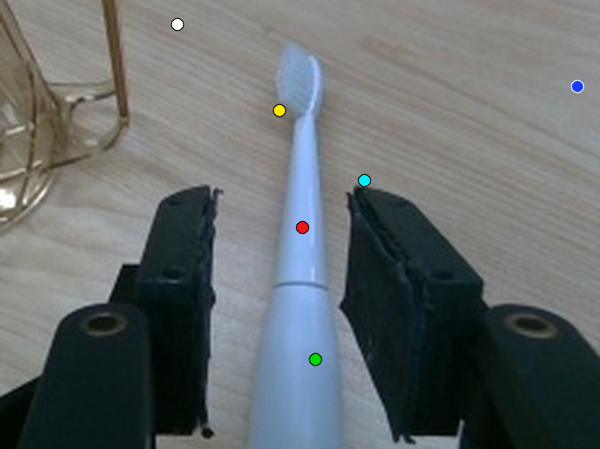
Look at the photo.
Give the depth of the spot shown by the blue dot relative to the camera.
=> The depth is 20.8 cm.
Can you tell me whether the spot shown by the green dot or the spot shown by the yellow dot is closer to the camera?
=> The spot shown by the green dot is in front.
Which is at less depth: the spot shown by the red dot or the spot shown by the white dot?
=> The spot shown by the red dot.
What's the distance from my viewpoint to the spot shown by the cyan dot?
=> It's 19.0 cm away.
